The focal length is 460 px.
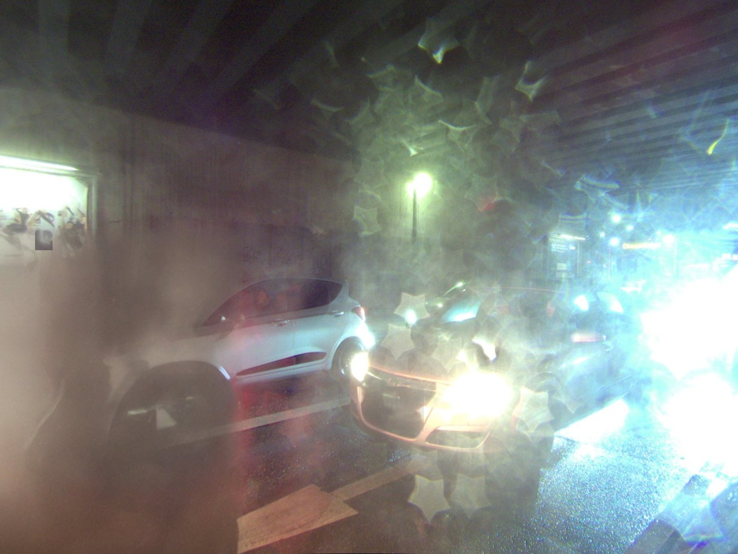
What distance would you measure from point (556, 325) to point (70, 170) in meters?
9.62

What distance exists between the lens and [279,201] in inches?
503

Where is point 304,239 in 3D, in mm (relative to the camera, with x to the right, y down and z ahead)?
(-1894, -1047, 13318)

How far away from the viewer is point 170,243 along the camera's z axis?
35.2 ft

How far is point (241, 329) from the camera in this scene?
17.3 feet

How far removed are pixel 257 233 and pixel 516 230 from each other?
13672mm

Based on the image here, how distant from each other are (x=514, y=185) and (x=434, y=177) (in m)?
4.52

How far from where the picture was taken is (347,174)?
47.4ft

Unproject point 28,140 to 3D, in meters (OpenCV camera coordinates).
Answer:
(-6.67, -2.57, 8.81)

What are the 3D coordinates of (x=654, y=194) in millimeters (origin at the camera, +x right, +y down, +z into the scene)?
(13794, -3849, 22415)

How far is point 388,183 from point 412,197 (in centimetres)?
124

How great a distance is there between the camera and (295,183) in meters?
13.2

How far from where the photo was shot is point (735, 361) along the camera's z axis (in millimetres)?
8239

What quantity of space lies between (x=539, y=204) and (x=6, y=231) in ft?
70.7

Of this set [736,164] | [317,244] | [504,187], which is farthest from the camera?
[504,187]

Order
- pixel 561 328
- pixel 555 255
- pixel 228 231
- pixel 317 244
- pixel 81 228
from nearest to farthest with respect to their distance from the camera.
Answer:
pixel 561 328
pixel 81 228
pixel 228 231
pixel 317 244
pixel 555 255

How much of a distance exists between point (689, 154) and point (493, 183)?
773 centimetres

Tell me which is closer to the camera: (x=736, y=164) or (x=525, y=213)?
(x=736, y=164)

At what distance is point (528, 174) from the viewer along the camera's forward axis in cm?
1829

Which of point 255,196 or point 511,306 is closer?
point 511,306

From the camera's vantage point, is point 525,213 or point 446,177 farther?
point 525,213

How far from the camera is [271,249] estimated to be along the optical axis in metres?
12.5

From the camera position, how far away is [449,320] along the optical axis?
5087mm
